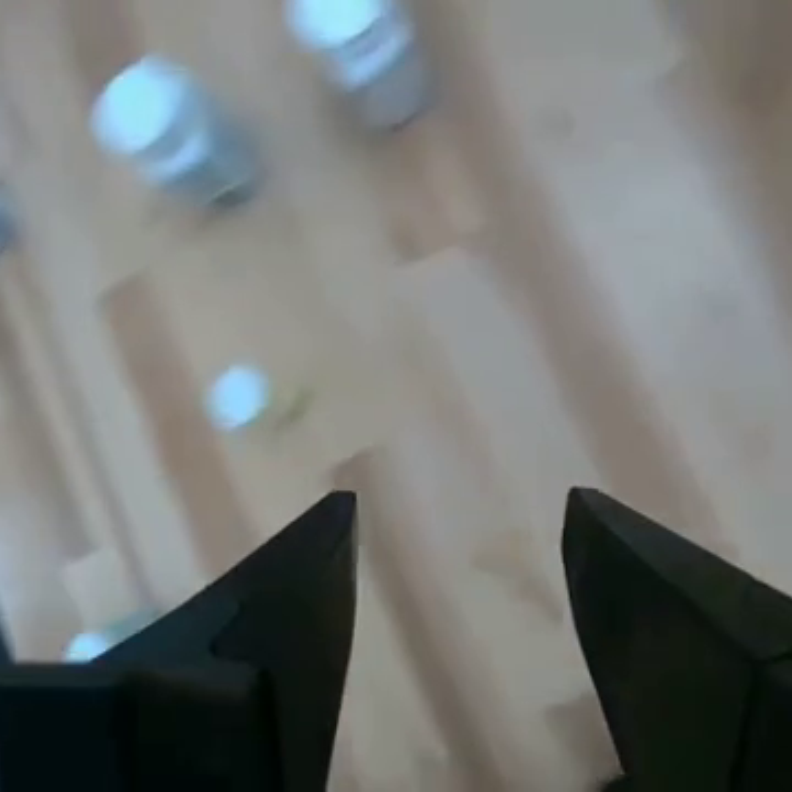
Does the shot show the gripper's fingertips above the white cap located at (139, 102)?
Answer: No.
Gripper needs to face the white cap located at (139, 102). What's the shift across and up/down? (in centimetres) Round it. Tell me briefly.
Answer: Shift it 13cm to the left and 7cm up.
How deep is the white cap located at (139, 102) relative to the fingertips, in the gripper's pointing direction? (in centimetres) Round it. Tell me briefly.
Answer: Around 26cm to go.
